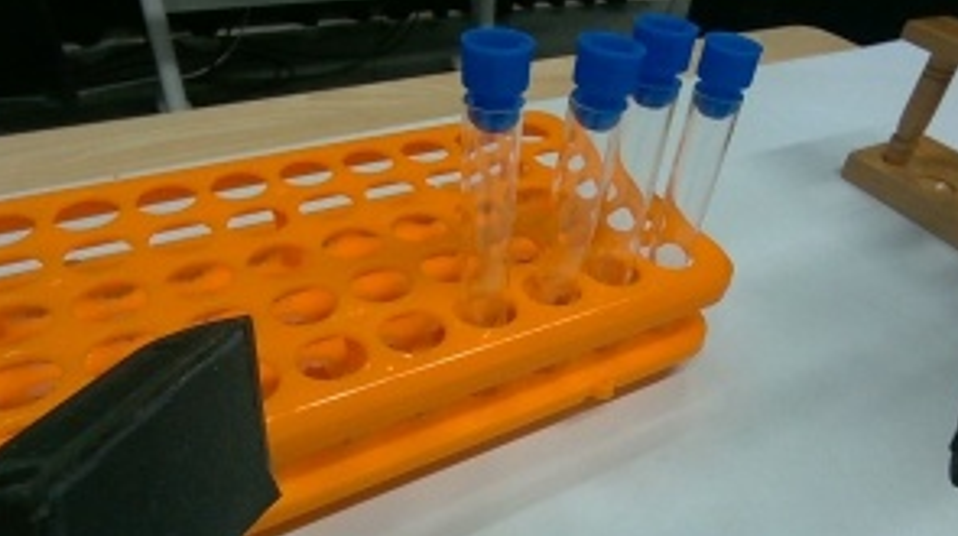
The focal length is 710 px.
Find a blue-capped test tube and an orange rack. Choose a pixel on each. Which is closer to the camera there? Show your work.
Blue-capped test tube: pixel (498, 50), depth ≈ 15.3 cm
Orange rack: pixel (14, 290), depth ≈ 18.7 cm
Comparison: 15.3 < 18.7
Closer to the camera: blue-capped test tube
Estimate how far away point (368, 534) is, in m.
0.197
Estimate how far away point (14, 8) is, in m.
1.278
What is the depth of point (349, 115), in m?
0.426
